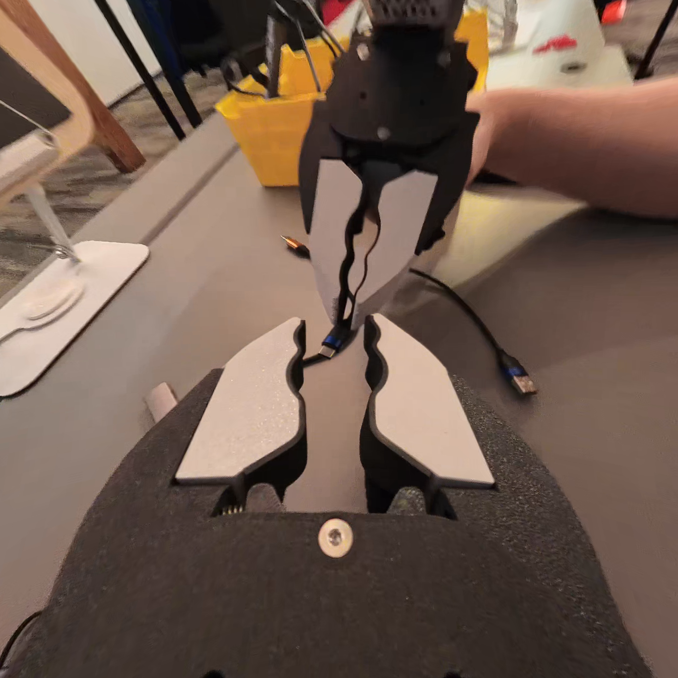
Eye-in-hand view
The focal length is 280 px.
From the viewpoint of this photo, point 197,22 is 214 cm away.
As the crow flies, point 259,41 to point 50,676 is 158 cm.
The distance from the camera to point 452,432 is 7 cm.
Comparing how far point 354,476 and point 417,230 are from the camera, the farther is point 354,476.
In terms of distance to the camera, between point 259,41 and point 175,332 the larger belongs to point 259,41.
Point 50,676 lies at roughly 4 cm from the camera.
